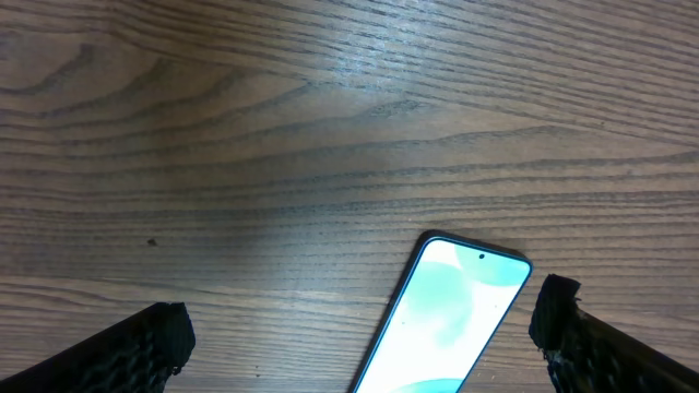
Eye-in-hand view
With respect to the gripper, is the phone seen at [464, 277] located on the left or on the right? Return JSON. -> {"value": "right"}
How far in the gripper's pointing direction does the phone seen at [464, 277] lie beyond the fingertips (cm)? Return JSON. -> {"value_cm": 9.9}
